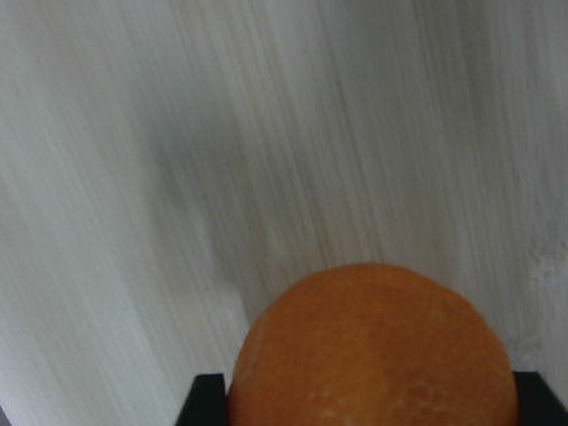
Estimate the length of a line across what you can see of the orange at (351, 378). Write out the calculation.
Real size ≈ 6.3 cm
Edges: (233, 378), (512, 378)
Size in pixels = 512 - 233 = 279 px
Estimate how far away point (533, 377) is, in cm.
14.9
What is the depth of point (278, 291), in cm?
17.7
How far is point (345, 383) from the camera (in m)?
0.120
